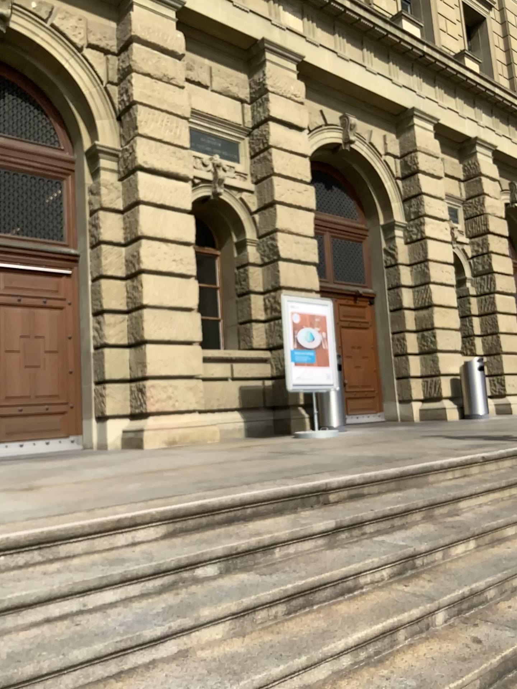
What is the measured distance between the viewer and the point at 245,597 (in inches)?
91.7

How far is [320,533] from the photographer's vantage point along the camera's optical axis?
309 cm

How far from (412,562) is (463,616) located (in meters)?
0.42

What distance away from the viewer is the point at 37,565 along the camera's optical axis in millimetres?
2311

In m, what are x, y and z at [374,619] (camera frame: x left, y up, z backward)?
(-0.47, -1.14, -2.35)

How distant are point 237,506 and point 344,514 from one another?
0.63 meters

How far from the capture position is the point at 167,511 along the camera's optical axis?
2.90m

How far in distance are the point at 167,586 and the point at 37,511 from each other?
753mm

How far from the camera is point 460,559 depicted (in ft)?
9.94

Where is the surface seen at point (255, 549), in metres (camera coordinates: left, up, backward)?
(0.01, -1.02, -2.80)

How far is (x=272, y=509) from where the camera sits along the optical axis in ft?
10.6

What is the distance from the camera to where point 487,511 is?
367 centimetres

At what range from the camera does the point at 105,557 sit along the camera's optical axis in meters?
2.44

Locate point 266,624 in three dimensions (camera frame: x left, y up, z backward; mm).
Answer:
(-37, -1136, -2291)

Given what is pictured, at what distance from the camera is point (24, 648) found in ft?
6.22
